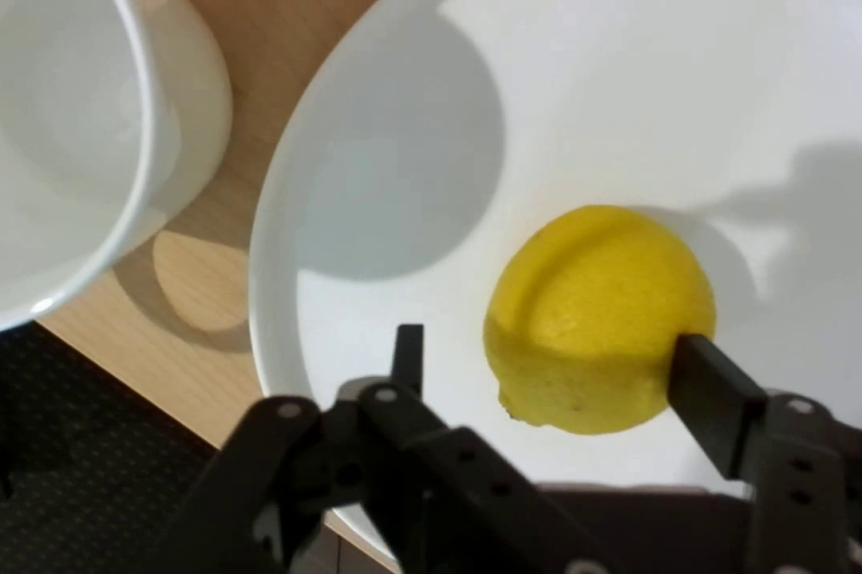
Q1. When you look at this photo, can you tell me which of the two, the white plate at pixel (x=735, y=88) or the lemon at pixel (x=601, y=303), is positioned farther away from the camera that took it? Tell me briefly.
A1. The white plate.

Q2. Width across the lemon at pixel (x=601, y=303), please. Tell me briefly.
A2. 59 mm wide.

Q3. Straight-line distance, the lemon at pixel (x=601, y=303) to the white plate at pixel (x=735, y=88)? Tell me briefly.
A3. Around 97 mm.

